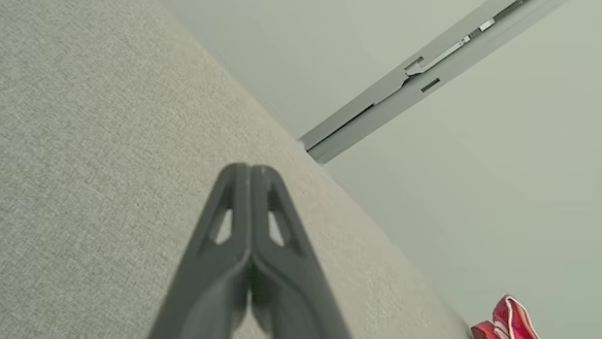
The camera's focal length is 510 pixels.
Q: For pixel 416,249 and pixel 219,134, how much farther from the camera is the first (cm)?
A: Close to 71.4 centimeters.
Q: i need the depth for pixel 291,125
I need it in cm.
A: It's about 94.1 centimeters away.
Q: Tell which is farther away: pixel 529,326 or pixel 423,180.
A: My answer is pixel 423,180.
